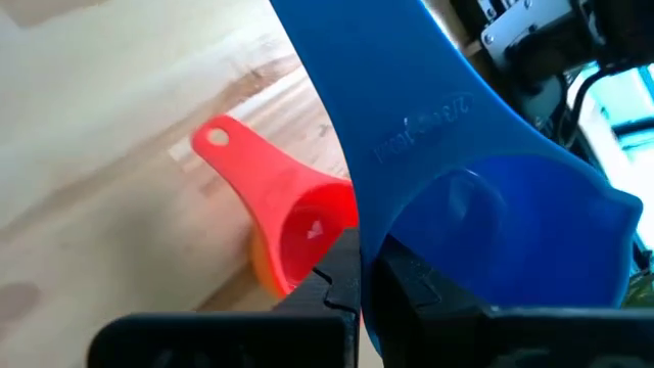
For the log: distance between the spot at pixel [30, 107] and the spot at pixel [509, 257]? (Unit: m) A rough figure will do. around 0.24m
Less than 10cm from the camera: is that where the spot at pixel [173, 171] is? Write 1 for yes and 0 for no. 0
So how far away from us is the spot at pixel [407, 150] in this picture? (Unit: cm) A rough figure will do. around 8cm
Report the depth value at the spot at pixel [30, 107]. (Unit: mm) around 178mm
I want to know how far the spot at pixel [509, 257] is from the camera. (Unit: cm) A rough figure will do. around 12cm
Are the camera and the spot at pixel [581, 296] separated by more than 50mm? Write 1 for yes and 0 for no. 1
